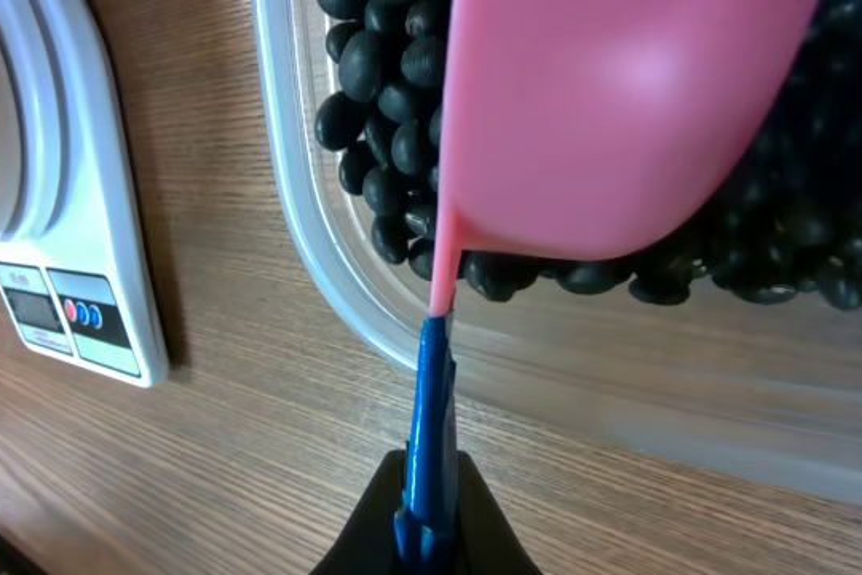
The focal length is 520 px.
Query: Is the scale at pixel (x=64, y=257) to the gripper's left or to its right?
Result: I'm going with left.
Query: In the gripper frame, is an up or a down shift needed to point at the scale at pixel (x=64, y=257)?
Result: It's down in the gripper's frame.
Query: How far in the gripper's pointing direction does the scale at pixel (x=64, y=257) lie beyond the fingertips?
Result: 168 millimetres.
